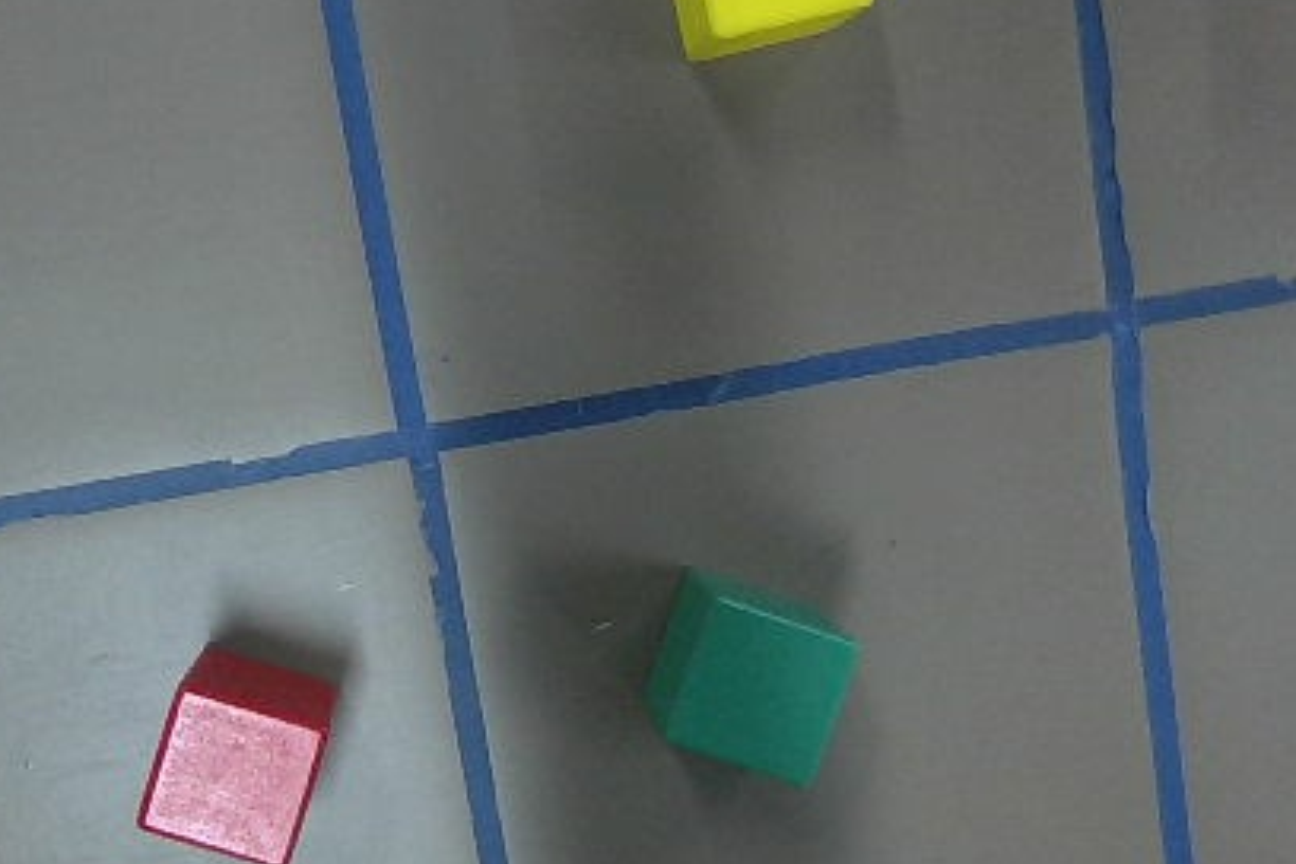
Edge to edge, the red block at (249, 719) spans 4.8 cm.
